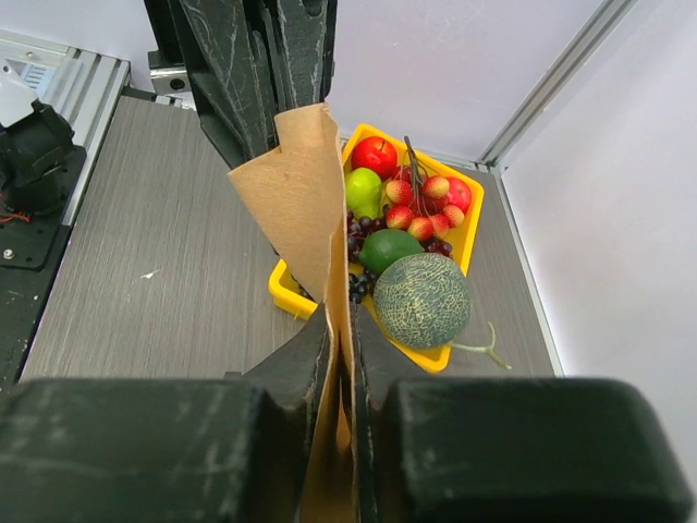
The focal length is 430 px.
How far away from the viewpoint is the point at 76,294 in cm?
49.8

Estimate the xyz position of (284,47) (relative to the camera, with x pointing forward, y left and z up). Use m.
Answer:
(0.138, 0.021, 0.069)

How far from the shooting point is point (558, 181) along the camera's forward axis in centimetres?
74.8

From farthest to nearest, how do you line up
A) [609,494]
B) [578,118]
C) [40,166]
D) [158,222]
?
1. [578,118]
2. [158,222]
3. [40,166]
4. [609,494]

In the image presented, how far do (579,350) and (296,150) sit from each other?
66.8 centimetres

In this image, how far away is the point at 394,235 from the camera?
0.579 m

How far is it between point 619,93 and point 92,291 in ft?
2.601

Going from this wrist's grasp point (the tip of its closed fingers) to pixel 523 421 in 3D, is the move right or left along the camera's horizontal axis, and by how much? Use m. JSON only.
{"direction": "right", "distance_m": 0.016}

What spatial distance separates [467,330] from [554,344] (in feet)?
0.536

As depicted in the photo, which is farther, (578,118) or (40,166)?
(578,118)

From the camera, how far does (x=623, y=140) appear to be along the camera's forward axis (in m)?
0.632

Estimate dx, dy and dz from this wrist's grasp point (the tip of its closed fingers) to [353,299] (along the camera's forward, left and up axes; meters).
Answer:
(0.426, -0.007, -0.033)

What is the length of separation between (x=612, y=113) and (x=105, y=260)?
0.760m

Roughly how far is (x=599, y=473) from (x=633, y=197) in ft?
2.302

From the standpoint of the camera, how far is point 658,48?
598 millimetres

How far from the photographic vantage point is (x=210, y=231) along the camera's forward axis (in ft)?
1.963

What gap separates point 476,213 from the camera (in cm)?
70.2

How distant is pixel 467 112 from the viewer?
32.87 inches

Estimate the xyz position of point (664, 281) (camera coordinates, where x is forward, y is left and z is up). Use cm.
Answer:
(54.9, -40.9, -2.7)

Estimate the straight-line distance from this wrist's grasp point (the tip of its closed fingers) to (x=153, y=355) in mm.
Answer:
417

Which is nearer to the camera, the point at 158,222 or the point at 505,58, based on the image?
the point at 158,222

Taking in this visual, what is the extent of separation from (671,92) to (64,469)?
748 millimetres

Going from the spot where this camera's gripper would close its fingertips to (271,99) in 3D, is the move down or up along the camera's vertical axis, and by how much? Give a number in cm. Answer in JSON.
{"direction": "up", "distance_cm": 7.2}

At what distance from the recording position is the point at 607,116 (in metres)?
0.665

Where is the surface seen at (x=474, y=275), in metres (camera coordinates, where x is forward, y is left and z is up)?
(0.717, -0.209, -0.024)

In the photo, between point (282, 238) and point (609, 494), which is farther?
point (282, 238)

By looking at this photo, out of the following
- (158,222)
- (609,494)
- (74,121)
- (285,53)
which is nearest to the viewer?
(609,494)
